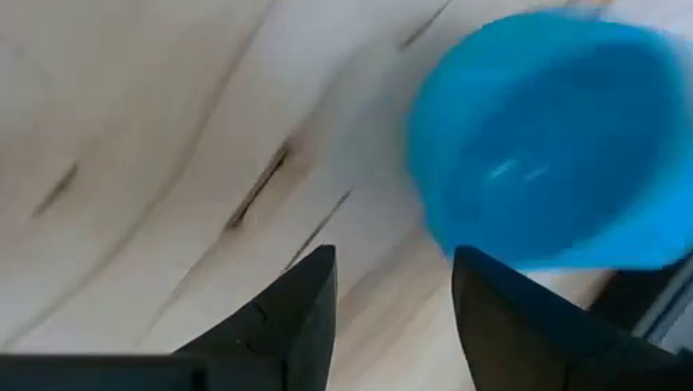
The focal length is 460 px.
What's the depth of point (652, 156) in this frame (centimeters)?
Approximately 10.8 cm.

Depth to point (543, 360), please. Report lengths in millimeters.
Approximately 65 mm.

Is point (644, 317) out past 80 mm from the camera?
Yes.

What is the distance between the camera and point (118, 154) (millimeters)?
Approximately 101 mm.

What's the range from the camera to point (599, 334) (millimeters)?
Approximately 65 mm.

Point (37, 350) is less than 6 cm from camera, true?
No.

